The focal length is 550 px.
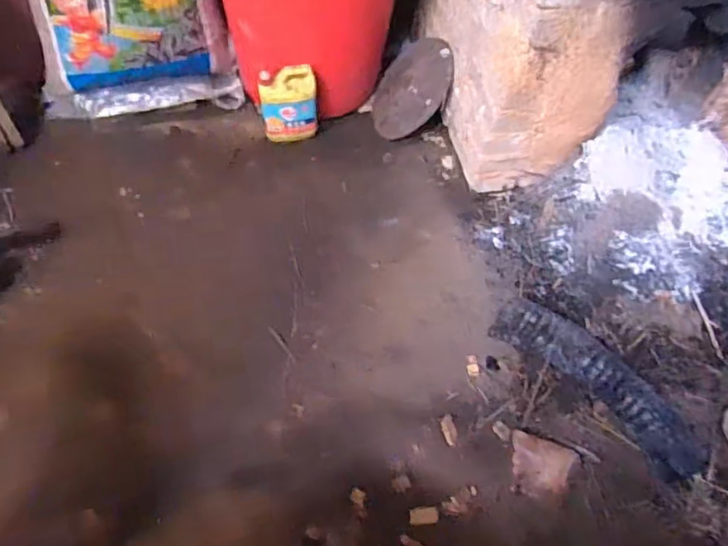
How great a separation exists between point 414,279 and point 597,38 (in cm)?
61.0

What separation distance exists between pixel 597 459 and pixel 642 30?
0.864 m

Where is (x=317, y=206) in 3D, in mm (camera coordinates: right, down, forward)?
(-122, -175, 1452)

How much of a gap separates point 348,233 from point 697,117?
0.885 metres

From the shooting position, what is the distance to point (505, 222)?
140.1 cm

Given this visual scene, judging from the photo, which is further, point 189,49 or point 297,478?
point 189,49

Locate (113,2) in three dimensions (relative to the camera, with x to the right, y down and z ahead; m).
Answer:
(-0.629, -0.677, 1.382)

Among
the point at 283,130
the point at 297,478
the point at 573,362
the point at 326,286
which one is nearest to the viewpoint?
the point at 297,478

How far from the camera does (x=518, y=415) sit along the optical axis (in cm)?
110.5

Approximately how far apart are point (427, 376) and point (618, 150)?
2.281 feet

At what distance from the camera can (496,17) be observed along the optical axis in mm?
1220

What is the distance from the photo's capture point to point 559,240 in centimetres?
133.0

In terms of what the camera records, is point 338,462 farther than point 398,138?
No

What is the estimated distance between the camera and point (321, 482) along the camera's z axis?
0.999 metres

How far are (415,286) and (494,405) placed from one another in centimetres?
31.7

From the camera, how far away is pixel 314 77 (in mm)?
1442

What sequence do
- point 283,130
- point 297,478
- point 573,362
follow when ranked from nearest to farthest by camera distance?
point 297,478, point 573,362, point 283,130

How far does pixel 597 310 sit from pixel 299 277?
0.689 meters

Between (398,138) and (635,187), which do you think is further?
(398,138)

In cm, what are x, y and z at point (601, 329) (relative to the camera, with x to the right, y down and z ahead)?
(53.8, 13.0, 126.0)

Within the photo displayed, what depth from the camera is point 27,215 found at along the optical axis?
133.9 centimetres

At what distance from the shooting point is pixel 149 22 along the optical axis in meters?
1.423

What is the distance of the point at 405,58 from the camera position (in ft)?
5.244
